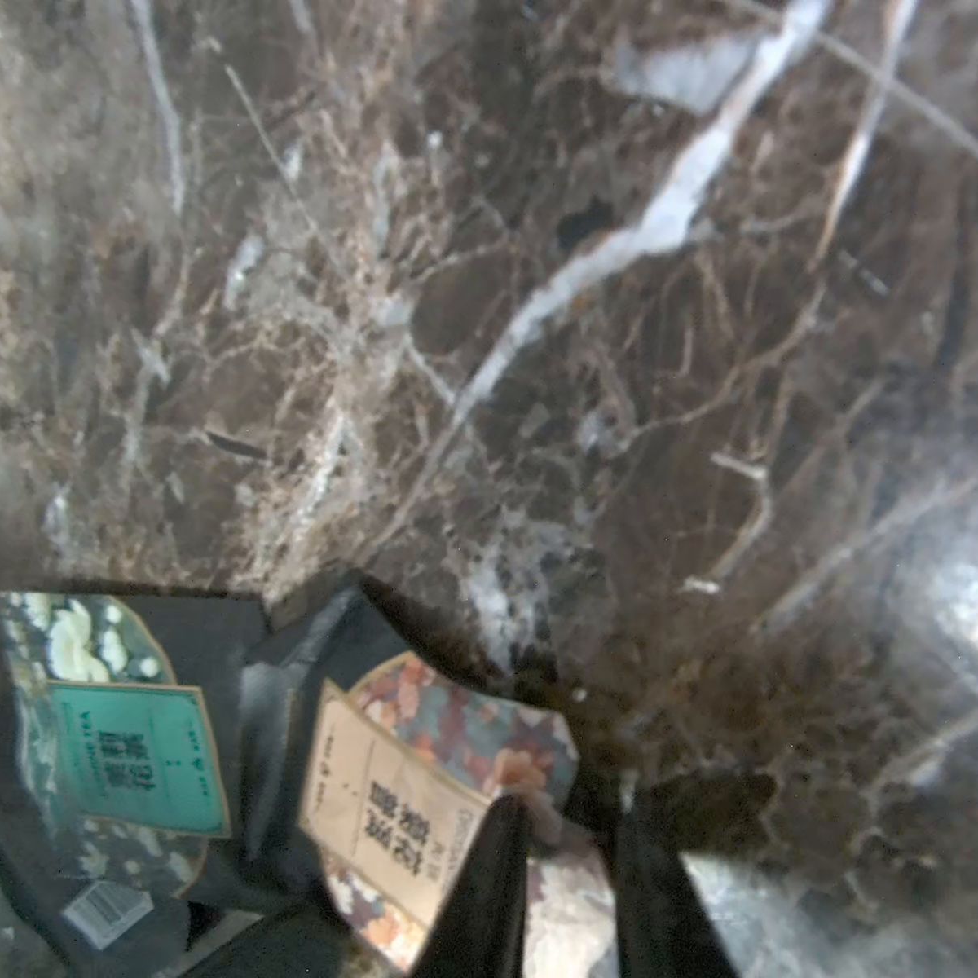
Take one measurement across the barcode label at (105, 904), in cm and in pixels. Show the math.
True span ~ 1.7 cm
Edges: (89, 885), (127, 930)
Span in pixels = sqrt((127 - 89)**2 + (930 - 885)**2) = 59 px
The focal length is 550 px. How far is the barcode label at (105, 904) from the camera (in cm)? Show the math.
Distance = focal length * true span / span in pixels = 550 * 1.7 / 59 = 15.8 cm
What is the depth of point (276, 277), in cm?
10.1
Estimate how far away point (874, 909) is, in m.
0.084
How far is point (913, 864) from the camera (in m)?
0.081
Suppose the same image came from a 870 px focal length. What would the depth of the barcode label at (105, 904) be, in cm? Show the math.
Distance = focal length * true span / span in pixels = 870 * 1.7 / 59 = 25.1 cm
